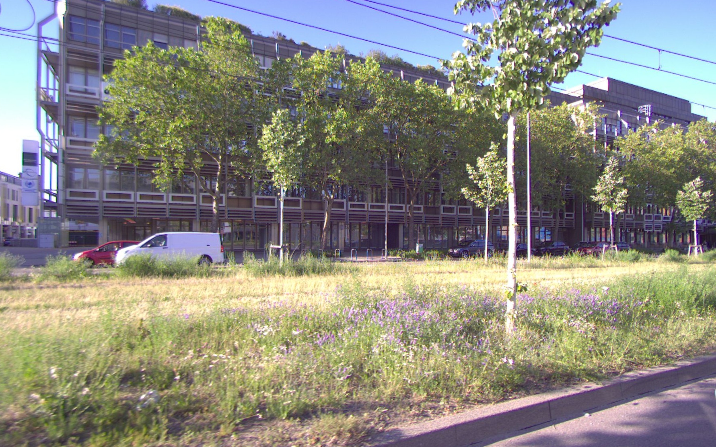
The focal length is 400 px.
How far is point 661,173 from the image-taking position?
1891 inches

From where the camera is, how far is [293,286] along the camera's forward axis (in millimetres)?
9450

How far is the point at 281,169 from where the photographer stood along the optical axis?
14579mm

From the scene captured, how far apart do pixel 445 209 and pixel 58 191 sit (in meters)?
39.1

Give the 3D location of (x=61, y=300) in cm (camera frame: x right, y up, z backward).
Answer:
(-557, -138, -730)

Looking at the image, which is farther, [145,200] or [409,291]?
[145,200]

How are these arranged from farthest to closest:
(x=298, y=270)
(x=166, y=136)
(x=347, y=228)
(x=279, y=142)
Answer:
(x=347, y=228), (x=166, y=136), (x=279, y=142), (x=298, y=270)

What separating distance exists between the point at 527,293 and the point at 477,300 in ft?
5.35

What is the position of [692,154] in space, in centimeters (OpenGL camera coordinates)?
(4412, 869, -5328)

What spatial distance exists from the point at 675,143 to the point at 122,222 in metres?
71.5

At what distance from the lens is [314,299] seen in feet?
25.0

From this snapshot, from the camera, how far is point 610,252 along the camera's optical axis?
78.4ft

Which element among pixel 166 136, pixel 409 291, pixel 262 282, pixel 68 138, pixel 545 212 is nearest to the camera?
pixel 409 291

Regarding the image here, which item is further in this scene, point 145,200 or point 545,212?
point 545,212

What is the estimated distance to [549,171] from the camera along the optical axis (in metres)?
48.1

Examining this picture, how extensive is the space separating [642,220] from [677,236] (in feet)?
43.6

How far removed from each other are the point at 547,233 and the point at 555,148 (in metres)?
13.0

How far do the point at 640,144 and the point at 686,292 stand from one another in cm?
5883

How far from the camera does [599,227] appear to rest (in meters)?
60.2

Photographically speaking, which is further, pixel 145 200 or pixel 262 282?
pixel 145 200

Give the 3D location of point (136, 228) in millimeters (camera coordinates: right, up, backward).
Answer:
(-31025, -699, -54795)

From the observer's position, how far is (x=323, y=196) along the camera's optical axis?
4141 cm

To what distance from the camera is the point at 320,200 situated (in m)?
38.7
